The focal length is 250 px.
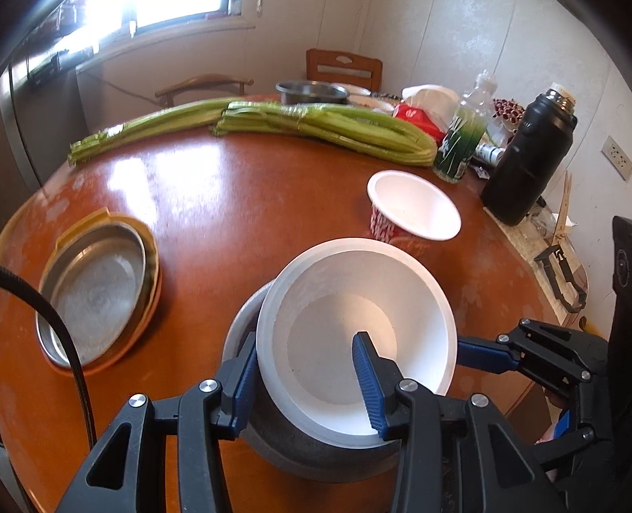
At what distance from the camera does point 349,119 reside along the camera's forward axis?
0.377 metres

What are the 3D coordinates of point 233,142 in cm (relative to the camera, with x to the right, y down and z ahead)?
(-13.9, -19.7, 37.4)

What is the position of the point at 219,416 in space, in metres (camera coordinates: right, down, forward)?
(-0.032, 0.052, 0.064)

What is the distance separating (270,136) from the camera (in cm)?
40.3

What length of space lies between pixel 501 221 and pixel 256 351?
468 mm

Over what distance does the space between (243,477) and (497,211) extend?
51.6cm

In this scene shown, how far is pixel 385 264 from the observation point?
0.140 metres

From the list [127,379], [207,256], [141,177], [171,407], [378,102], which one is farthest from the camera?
[378,102]

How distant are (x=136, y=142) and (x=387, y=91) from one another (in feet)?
3.902

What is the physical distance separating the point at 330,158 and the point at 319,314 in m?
0.299

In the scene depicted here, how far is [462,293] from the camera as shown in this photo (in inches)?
9.59

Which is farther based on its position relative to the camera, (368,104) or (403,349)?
(368,104)

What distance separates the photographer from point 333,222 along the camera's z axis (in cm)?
28.0

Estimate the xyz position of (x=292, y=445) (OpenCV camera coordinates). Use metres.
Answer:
(-0.012, 0.103, 0.106)

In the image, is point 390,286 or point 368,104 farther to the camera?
point 368,104

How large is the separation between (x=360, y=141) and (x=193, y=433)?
42.9cm

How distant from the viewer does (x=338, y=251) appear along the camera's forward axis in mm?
131

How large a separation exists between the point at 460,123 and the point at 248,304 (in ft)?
1.380

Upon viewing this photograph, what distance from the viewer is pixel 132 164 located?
0.318 meters

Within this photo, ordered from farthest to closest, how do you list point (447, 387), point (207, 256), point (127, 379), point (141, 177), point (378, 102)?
1. point (378, 102)
2. point (141, 177)
3. point (207, 256)
4. point (127, 379)
5. point (447, 387)

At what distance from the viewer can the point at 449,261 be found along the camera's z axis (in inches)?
10.71

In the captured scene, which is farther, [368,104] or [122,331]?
[368,104]

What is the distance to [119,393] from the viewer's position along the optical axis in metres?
0.128
